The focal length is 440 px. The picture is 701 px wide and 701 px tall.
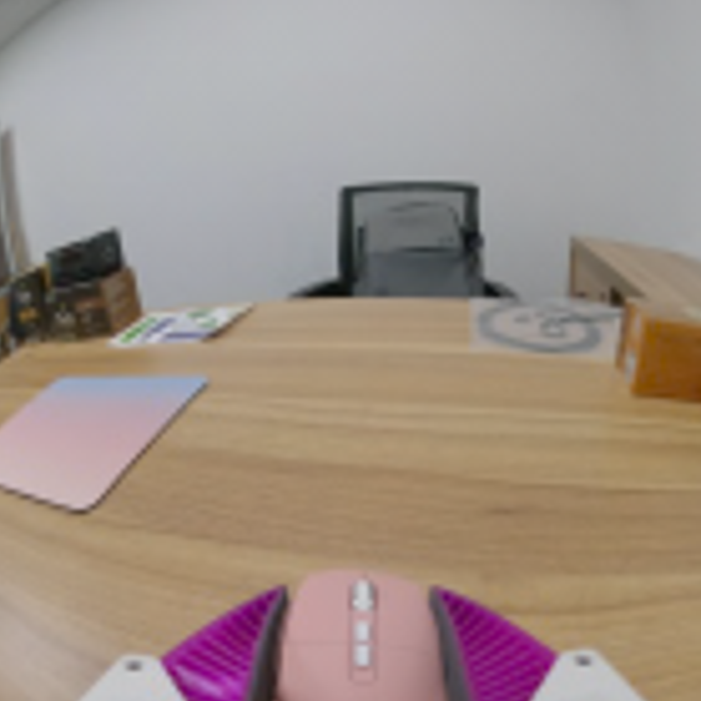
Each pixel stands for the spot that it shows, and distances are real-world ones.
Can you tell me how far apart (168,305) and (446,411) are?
1.971 metres

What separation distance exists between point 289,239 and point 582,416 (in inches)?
63.73

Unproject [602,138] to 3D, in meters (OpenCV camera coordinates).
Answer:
(0.934, -0.849, 1.317)

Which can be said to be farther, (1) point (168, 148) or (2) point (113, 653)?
(1) point (168, 148)

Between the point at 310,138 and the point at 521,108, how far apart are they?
81.8cm

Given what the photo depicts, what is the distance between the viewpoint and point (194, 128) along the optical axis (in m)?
1.674

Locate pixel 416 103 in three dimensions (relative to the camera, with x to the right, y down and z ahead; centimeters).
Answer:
(24.1, -94.7, 146.3)

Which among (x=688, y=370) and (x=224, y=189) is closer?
(x=688, y=370)

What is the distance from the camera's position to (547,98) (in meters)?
1.319

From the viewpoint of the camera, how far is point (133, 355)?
553 millimetres

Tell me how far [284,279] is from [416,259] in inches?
33.08

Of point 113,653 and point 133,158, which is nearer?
point 113,653

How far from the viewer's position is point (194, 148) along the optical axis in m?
1.713

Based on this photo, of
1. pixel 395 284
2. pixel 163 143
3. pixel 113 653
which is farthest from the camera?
pixel 163 143

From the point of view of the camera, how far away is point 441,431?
0.325m

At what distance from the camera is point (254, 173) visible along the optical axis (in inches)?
67.48

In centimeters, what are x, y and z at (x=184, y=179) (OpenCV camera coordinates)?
(-73.2, -79.7, 178.0)

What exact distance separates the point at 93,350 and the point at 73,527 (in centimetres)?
43.0

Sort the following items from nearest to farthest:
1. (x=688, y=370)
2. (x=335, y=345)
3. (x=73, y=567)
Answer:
1. (x=73, y=567)
2. (x=688, y=370)
3. (x=335, y=345)

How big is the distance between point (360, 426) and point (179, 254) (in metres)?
1.858

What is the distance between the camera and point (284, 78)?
1516 millimetres

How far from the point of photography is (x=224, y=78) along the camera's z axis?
1.553 metres

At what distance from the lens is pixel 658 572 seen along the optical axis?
0.574ft
